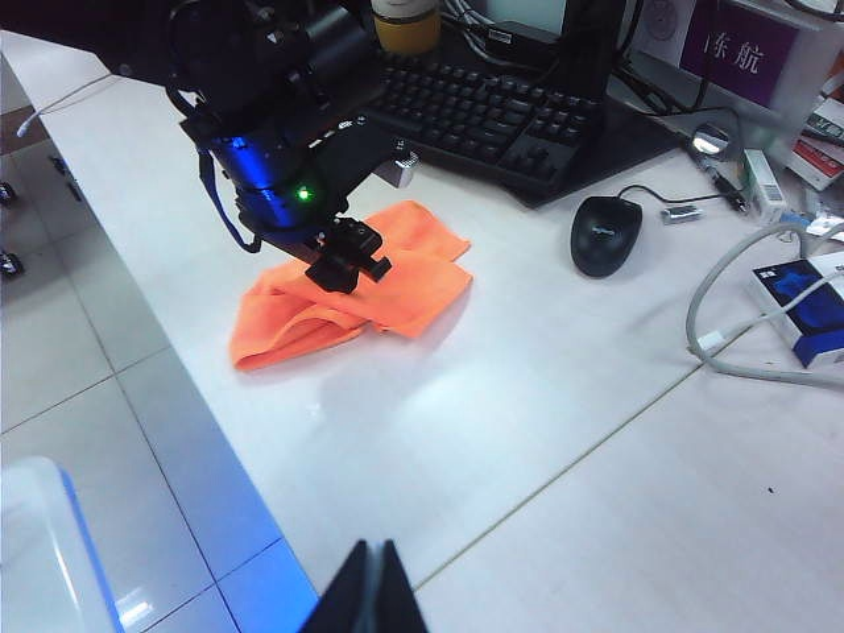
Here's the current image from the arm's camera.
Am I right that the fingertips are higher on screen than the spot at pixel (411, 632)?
Yep

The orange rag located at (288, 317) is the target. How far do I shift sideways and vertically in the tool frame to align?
Left: 0.122 m, then down: 0.193 m

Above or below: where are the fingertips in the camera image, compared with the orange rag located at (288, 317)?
Below

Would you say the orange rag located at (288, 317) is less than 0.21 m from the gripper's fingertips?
Nope

